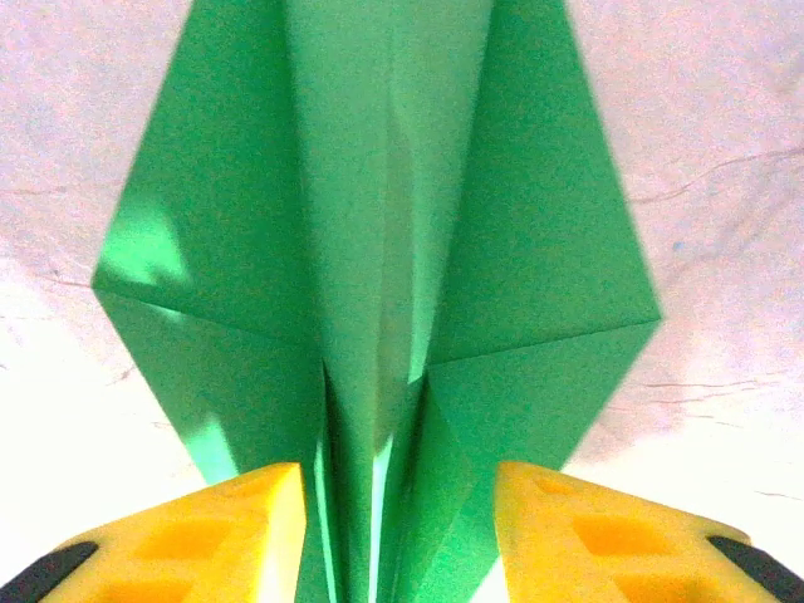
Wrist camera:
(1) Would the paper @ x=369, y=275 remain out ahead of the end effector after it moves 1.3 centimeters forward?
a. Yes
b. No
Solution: a
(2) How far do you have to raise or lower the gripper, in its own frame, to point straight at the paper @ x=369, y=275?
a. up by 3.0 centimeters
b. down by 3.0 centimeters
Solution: a
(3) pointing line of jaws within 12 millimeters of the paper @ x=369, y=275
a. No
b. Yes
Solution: a
